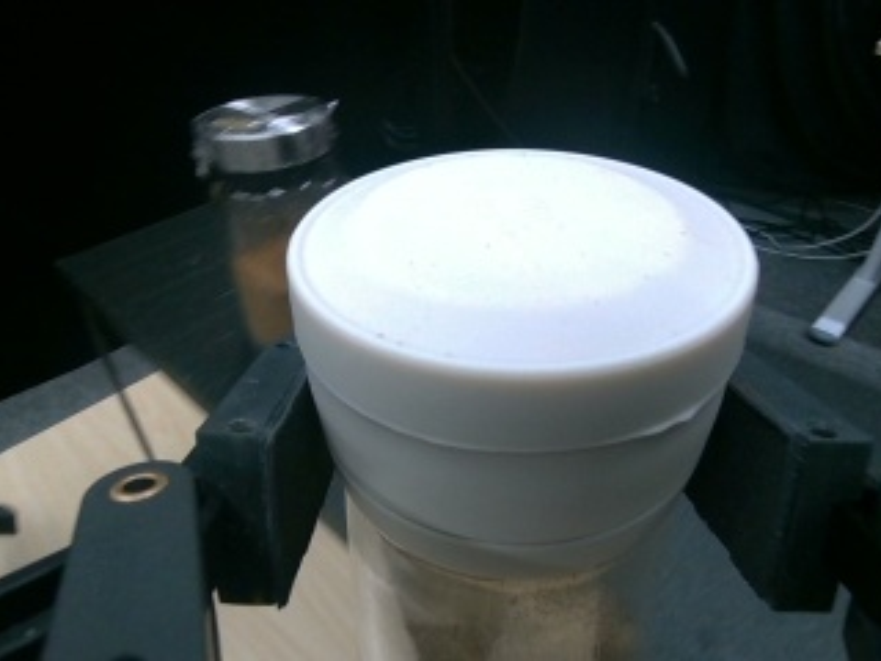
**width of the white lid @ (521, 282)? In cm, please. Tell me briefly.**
Side to side, the width of the white lid @ (521, 282) is about 5.0cm.

